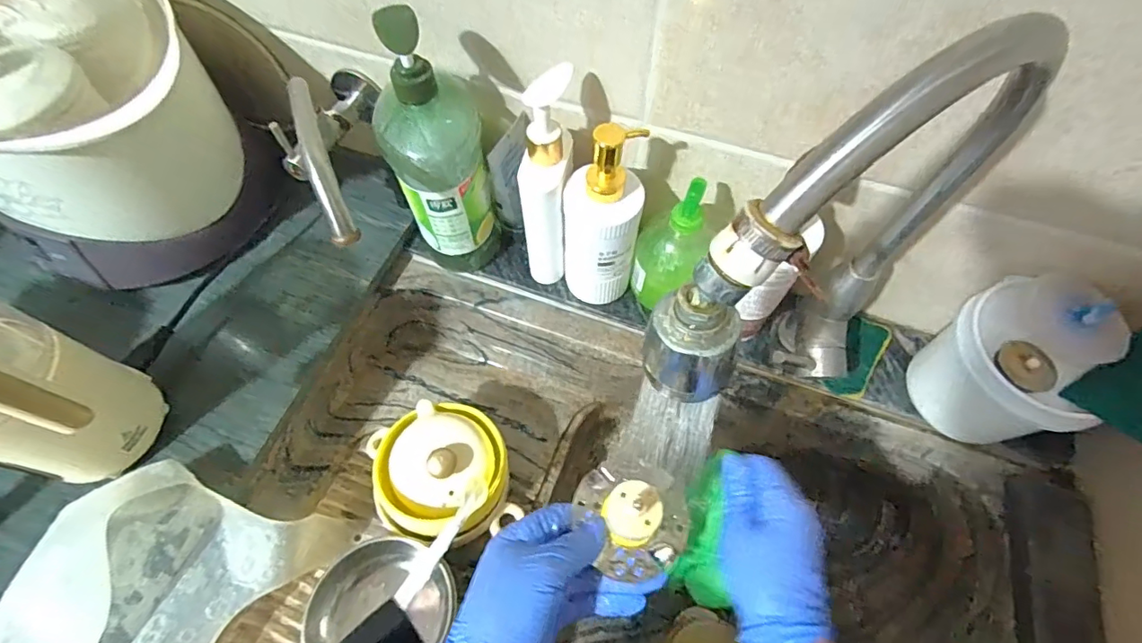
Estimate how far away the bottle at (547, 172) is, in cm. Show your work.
Edges: (554, 65), (539, 284)
Actual size ≈ 21.3 cm
Size in pixels = √((554 - 539)² + (284 - 65)²) = 220 px
Focal length ≈ 520 px
Distance from the camera = focal length · actual size / size in pixels = 520 · 21.3 / 220 = 50.3 cm
